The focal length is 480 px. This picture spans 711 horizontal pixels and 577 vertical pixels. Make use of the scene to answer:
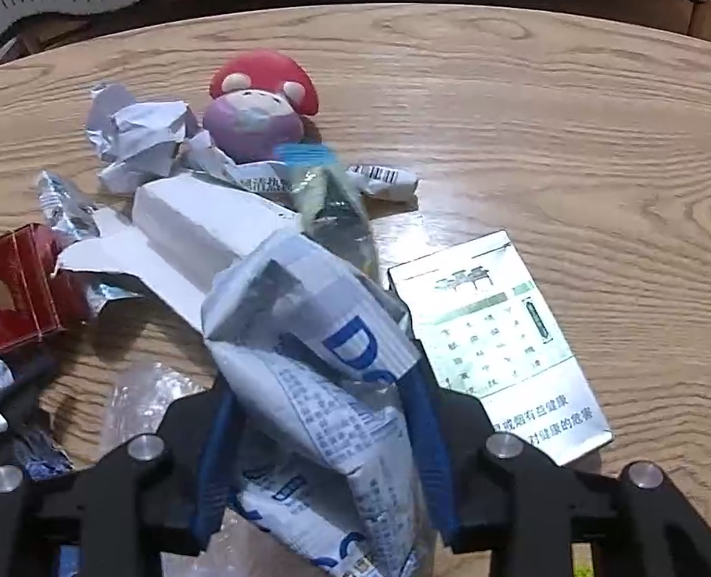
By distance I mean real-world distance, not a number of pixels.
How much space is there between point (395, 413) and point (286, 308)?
0.115ft

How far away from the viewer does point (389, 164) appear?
248 millimetres

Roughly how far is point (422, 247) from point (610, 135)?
141 millimetres

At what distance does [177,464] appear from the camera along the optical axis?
0.08 metres

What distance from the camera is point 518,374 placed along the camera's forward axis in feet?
0.56

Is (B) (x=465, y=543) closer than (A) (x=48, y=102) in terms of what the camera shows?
Yes

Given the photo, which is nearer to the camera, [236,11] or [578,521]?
[578,521]

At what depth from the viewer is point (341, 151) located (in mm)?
256

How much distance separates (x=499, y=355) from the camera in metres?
0.18

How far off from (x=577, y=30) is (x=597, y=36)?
17 mm

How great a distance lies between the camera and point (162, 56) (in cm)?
33.5

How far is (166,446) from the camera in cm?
7.8

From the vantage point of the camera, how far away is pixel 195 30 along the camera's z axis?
351mm

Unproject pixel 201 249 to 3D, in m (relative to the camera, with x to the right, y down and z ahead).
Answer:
(-0.065, -0.016, 0.195)

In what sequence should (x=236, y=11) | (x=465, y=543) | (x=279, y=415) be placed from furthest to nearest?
(x=236, y=11) → (x=279, y=415) → (x=465, y=543)

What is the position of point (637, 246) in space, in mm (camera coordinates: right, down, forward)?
(139, -17, 207)

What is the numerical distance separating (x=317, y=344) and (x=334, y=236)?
8.0 centimetres

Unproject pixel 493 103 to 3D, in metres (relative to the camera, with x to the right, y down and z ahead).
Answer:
(0.085, -0.109, 0.266)

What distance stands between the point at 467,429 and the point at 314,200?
12.4 centimetres

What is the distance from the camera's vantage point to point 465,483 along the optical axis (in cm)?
7.6

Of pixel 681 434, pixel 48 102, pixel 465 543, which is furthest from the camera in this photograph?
pixel 48 102

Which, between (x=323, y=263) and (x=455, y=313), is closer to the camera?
(x=323, y=263)

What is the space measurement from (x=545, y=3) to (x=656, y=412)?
839 mm
